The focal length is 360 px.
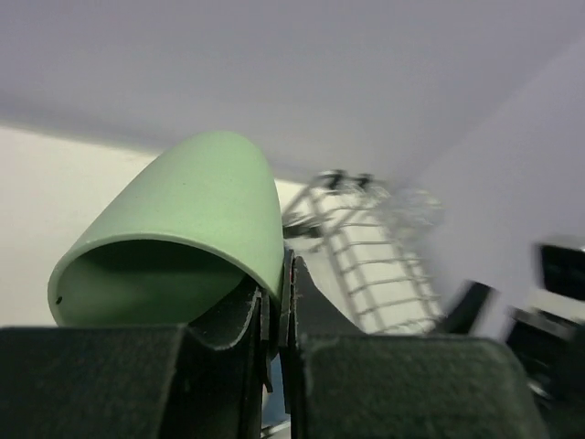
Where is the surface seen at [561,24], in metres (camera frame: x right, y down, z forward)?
(0.540, -0.406, 0.724)

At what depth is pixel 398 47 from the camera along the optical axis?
66.6cm

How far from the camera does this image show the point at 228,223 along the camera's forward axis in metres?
0.11

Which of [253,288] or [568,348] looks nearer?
[253,288]

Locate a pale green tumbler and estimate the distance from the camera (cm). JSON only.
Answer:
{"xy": [202, 192], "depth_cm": 11.8}

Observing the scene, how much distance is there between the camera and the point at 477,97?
845 millimetres

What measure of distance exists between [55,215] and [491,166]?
93.3 centimetres

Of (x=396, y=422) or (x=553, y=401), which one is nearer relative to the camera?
(x=396, y=422)

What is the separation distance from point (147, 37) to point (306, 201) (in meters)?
0.47

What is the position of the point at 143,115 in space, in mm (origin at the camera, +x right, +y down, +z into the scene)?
(-282, -194, 644)

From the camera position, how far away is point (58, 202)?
0.53 meters

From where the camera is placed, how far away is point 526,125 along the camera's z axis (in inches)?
32.88

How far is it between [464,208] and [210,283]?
0.92 metres

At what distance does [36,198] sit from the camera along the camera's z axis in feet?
1.69

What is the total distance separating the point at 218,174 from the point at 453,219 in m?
0.95

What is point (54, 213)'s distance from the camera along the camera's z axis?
51.8cm

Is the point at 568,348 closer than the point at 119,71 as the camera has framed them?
Yes

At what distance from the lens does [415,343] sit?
0.04m
